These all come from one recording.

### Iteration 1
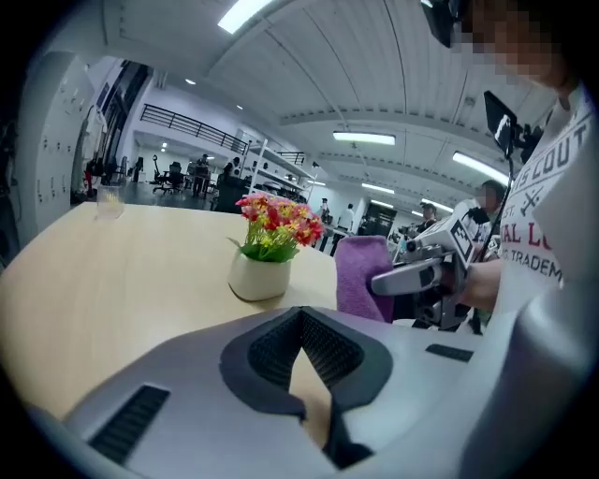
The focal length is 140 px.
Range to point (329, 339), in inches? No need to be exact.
3

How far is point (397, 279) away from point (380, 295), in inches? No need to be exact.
1

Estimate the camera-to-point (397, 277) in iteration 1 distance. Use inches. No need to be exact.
5

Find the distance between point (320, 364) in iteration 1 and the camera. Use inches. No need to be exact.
3


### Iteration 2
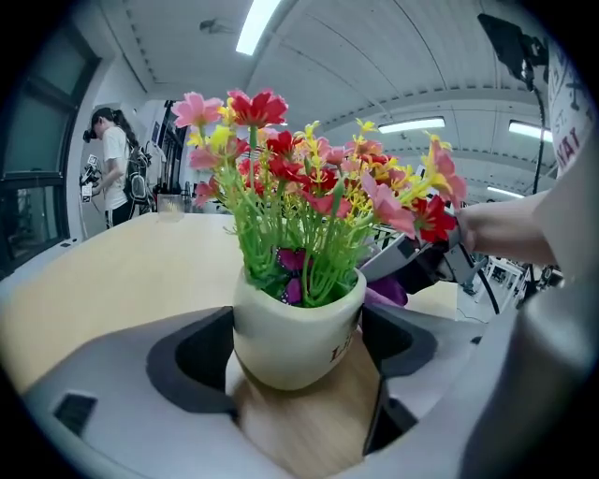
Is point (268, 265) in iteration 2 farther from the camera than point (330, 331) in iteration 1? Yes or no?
yes

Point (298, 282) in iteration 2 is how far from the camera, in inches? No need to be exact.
4

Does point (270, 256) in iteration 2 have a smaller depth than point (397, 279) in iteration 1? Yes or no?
yes

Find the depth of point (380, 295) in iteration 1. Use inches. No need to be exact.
6

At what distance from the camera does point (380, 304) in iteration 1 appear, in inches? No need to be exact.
6

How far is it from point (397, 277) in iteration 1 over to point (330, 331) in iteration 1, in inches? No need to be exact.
4

